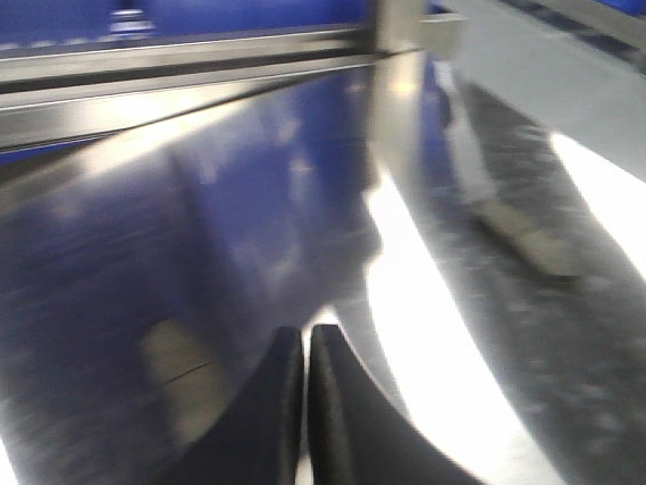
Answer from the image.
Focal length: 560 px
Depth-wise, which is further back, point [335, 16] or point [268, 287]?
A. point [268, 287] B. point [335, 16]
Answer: B
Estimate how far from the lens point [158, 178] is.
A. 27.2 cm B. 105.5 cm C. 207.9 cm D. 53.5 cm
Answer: D
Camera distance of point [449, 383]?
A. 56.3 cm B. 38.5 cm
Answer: B
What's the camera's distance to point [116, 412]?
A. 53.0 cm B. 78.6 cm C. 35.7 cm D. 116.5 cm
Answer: C
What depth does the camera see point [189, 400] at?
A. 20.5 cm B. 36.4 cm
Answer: B
